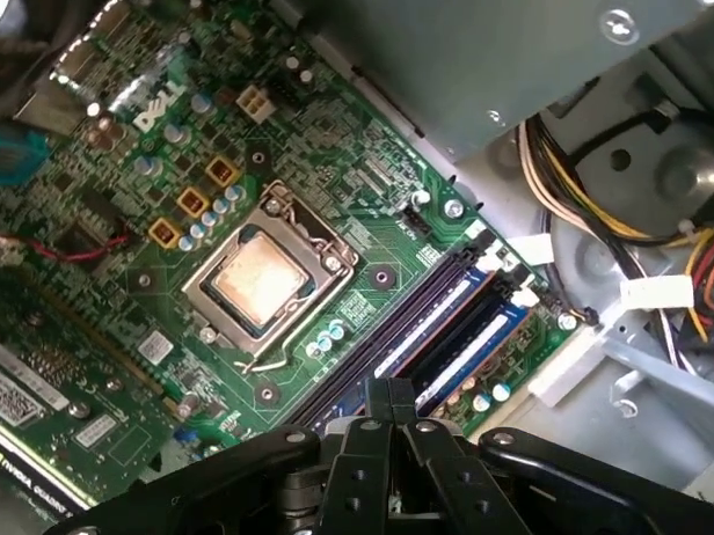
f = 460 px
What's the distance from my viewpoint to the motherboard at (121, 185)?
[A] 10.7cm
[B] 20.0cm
B
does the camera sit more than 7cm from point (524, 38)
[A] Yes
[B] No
A
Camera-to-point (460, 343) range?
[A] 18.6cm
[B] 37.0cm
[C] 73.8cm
A
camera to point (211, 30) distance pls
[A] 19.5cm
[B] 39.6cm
A
